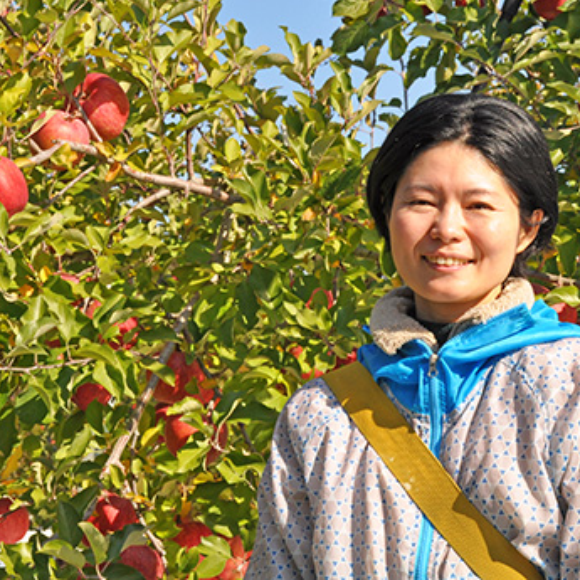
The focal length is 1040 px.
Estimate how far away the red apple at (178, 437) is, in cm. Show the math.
Endpoints: (194, 427), (170, 453)
True span ≈ 8.2 cm
Span in pixels = sqrt((194 - 170)^2 + (453 - 427)^2) = 35 px
Depth = focal length * true span / span in pixels = 1040 * 8.2 / 35 = 243.7 cm
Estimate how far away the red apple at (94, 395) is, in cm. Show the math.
Endpoints: (71, 397), (111, 397)
True span ≈ 8.7 cm
Span in pixels = 111 - 71 = 40 px
Depth = focal length * true span / span in pixels = 1040 * 8.7 / 40 = 226.2 cm
